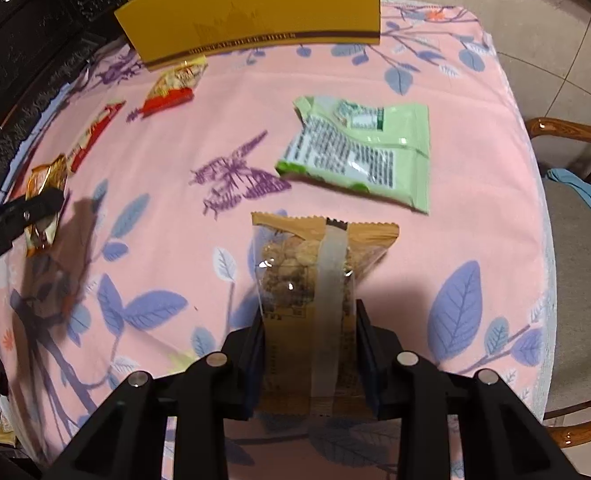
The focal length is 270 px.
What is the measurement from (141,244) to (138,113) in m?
0.184

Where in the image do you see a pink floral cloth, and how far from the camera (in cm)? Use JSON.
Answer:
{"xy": [159, 224], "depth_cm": 18.4}

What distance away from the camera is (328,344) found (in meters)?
0.090

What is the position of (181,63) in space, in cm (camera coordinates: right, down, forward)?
(-15.9, -23.8, 29.0)

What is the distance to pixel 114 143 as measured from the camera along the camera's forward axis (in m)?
0.246

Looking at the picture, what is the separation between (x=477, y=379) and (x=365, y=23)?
0.983ft

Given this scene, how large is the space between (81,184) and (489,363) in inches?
15.38

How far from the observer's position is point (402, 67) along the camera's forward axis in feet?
0.671

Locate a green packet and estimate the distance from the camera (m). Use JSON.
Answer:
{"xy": [361, 148], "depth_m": 0.155}

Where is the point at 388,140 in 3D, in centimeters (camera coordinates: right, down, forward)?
(5.9, -6.4, 16.0)

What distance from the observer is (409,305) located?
0.131 metres

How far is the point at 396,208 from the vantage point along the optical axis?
152 mm

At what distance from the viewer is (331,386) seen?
9.2 cm

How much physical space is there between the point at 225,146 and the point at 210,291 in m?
0.112

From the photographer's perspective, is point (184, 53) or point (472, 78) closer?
point (472, 78)

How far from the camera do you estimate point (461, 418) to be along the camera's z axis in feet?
0.195

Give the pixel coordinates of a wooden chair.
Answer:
(590,274)

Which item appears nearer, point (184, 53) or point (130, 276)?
point (130, 276)

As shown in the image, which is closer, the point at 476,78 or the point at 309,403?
the point at 309,403

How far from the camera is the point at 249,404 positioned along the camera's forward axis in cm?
6.6
